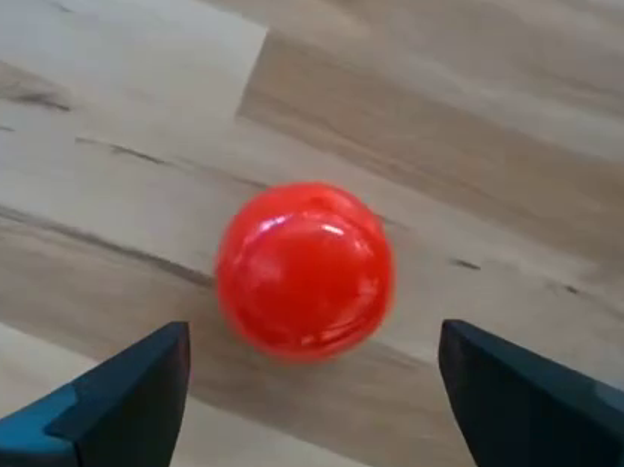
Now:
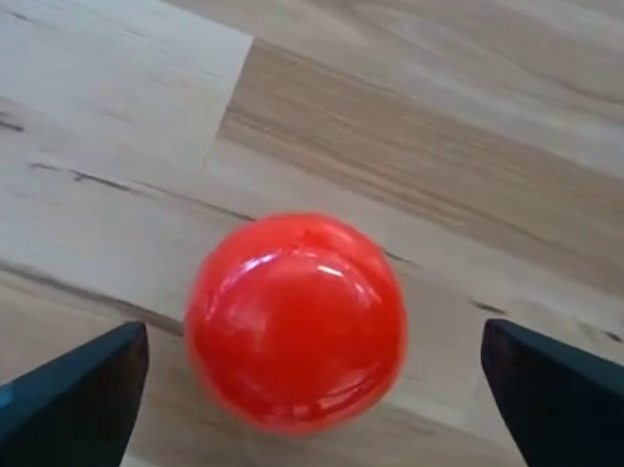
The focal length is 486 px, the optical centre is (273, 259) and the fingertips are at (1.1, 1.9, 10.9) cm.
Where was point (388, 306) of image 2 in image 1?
[380, 260]
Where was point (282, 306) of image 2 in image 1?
[293, 259]
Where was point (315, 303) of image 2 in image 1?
[320, 257]
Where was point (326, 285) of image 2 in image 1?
[329, 242]
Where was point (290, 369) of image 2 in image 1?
[299, 308]
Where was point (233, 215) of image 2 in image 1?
[251, 184]
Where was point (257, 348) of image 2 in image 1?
[273, 292]
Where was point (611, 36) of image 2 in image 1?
[580, 30]
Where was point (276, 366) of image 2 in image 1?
[288, 307]
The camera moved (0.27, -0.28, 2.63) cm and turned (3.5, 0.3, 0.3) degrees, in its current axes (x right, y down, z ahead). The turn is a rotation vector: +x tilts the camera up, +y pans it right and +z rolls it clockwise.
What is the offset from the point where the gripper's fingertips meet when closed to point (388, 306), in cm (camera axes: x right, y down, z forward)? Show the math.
Same point in image 1: (380, 260)
Lens distortion: small
Corrected for the turn = (380, 260) rotated by (-3.5, -0.3, -0.3) degrees = (378, 289)
Disparity in y = 289 − 306 = -17 px
Pixels from centre = 289 − 259 = 30 px
Depth = (focal length × move down − pixels from centre × move ahead) ÷ disparity = (486 × (-0.28) − 30 × 2.63) ÷ (-17) = (-136.08 − 78.9) ÷ (-17) = -214.98 ÷ (-17) = 12.6 cm
Right of the camera = (x − centre x) × depth ÷ focal length = (388 − 273) × 12.6 ÷ 486 = 3.0 cm
Down from the camera = (y − centre y) × depth ÷ focal length = (306 − 259) × 12.6 ÷ 486 = 1.2 cm
Offset = (right, down, depth) − fingertips = (3.0, 1.2, 12.6) − (1.1, 1.9, 10.9) = (1.9, -0.7, 1.7) cm
Would closing now pinch that exact spot? no
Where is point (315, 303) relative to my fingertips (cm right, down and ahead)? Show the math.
Same point in image 1: (320, 257)
Lens distortion: small
Corrected for the turn = (320, 257) rotated by (-3.5, -0.3, -0.3) degrees = (318, 286)
Disparity in y = 286 − 303 = -17 px
Pixels from centre = 286 − 259 = 27 px
Depth = (focal length × move down − pixels from centre × move ahead) ÷ disparity = (486 × (-0.28) − 27 × 2.63) ÷ (-17) = (-136.08 − 71.01) ÷ (-17) = -207.09 ÷ (-17) = 12.2 cm
Right of the camera = (x − centre x) × depth ÷ focal length = (315 − 273) × 12.2 ÷ 486 = 1.1 cm
Down from the camera = (y − centre y) × depth ÷ focal length = (303 − 259) × 12.2 ÷ 486 = 1.1 cm
Offset = (right, down, depth) − fingertips = (1.1, 1.1, 12.2) − (1.1, 1.9, 10.9) = (0.0, -0.8, 1.3) cm
Would closing now pinch that exact spot? maybe
